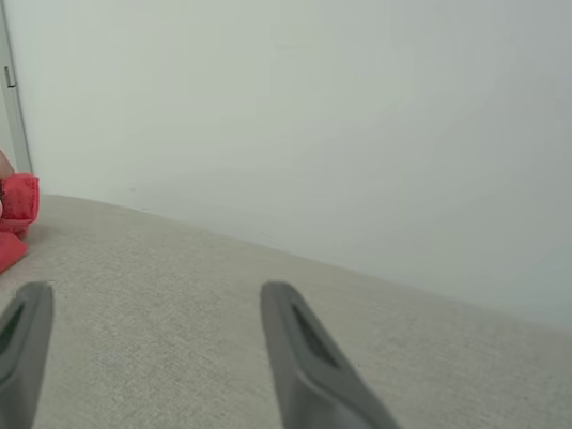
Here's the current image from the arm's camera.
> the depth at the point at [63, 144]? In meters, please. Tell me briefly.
Roughly 0.893 metres.
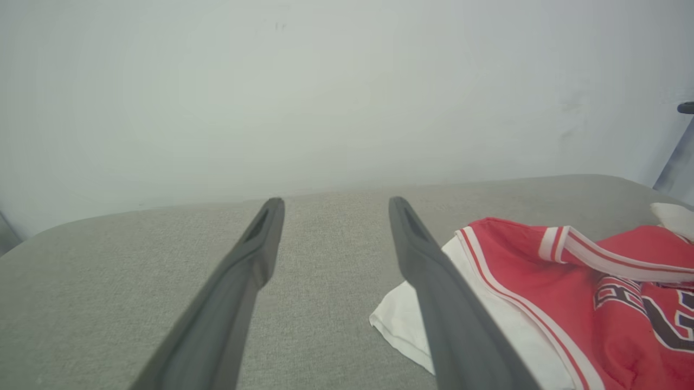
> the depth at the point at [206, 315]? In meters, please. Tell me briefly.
Roughly 0.060 metres.
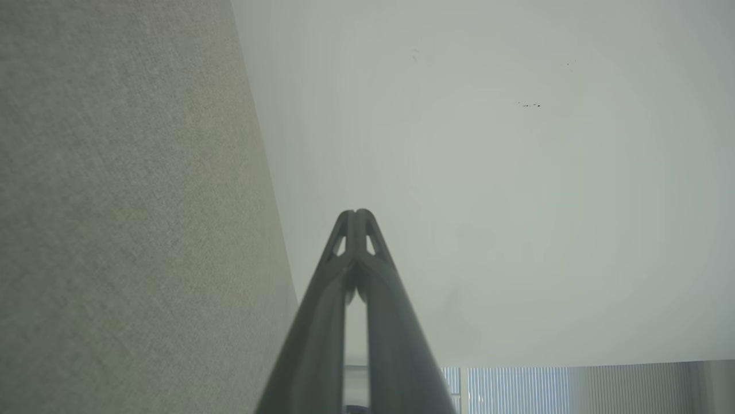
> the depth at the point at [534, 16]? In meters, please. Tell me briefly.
Roughly 0.482 metres.
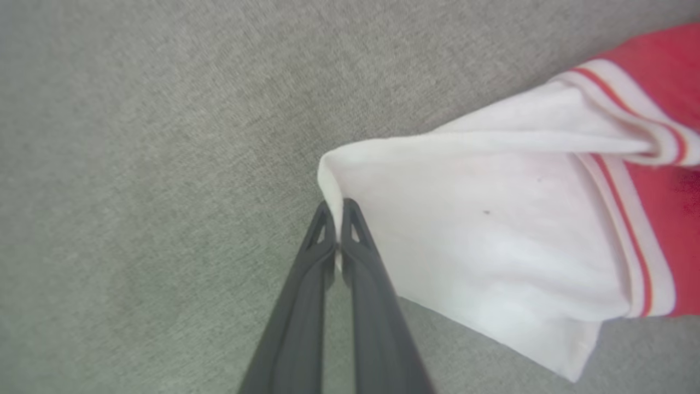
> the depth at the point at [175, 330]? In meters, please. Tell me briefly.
Roughly 0.114 metres.
